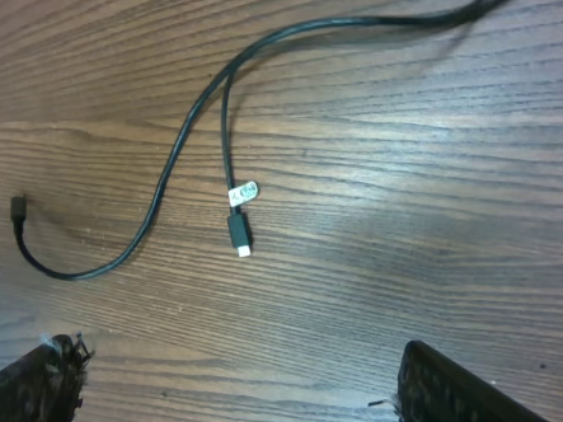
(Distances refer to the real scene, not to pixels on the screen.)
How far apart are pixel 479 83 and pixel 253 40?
0.132 m

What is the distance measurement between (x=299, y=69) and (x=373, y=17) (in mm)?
49

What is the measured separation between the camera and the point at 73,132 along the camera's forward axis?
1.018 feet

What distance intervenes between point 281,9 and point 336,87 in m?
0.060

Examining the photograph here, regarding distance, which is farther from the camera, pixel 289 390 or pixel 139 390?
pixel 139 390

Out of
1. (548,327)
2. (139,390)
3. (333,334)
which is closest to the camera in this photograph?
(548,327)

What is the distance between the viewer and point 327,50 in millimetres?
245

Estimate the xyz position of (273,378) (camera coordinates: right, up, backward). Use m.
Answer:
(-0.005, -0.110, -0.271)

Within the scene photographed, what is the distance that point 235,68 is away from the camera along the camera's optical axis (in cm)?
26.2

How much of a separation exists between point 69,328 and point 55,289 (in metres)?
0.035

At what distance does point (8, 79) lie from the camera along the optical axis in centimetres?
32.8

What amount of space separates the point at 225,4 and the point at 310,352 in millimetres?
229

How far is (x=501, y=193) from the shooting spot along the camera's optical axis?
22.3 centimetres

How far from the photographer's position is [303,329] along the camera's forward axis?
0.262 meters

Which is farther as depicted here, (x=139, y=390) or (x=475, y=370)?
(x=139, y=390)

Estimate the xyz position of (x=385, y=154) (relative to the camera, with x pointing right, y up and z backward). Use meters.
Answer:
(0.058, 0.032, -0.239)

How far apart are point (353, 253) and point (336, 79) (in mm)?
103

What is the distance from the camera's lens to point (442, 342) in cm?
23.7

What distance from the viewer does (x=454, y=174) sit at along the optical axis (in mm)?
229

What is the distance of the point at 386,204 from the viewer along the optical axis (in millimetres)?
241

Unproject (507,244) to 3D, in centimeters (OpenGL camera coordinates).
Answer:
(11.7, -1.7, -22.3)

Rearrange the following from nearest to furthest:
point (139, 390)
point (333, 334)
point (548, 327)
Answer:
point (548, 327), point (333, 334), point (139, 390)

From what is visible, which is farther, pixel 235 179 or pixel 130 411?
pixel 130 411
